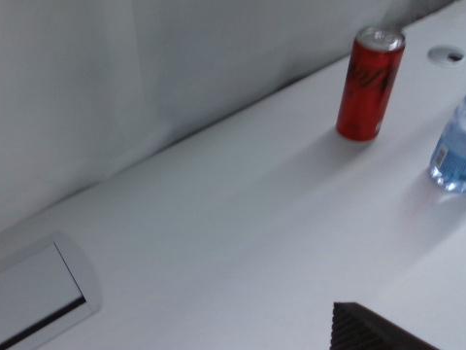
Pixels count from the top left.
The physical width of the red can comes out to 5 cm.
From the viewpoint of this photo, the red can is 47 cm away.
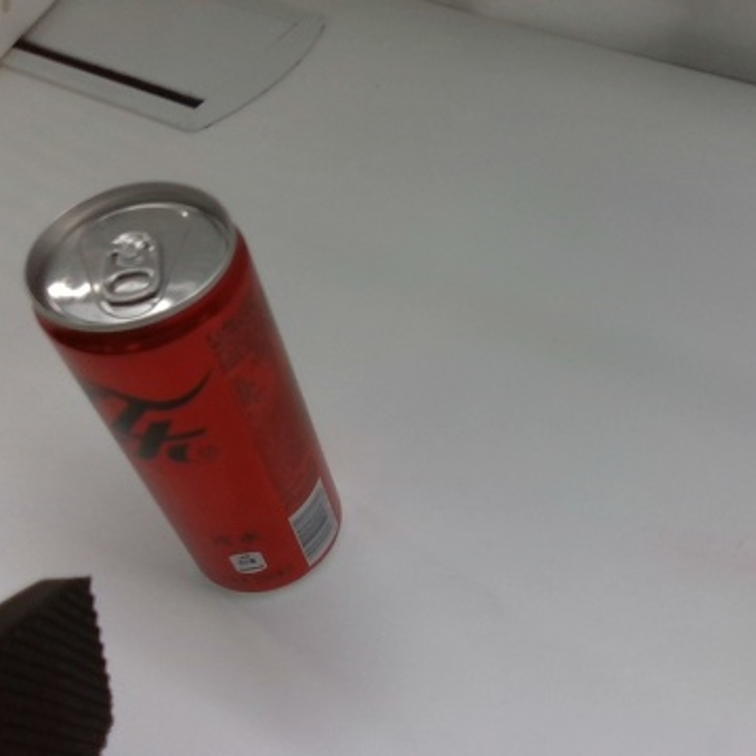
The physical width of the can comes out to 5 cm.
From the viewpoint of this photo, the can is 23 cm away.
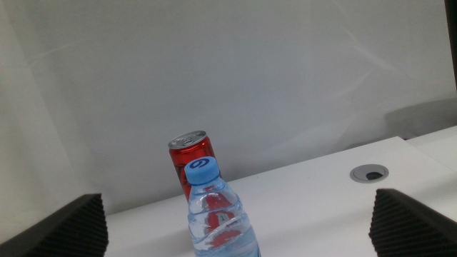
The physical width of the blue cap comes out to 3 cm.
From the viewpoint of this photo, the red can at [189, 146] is 42 cm away.
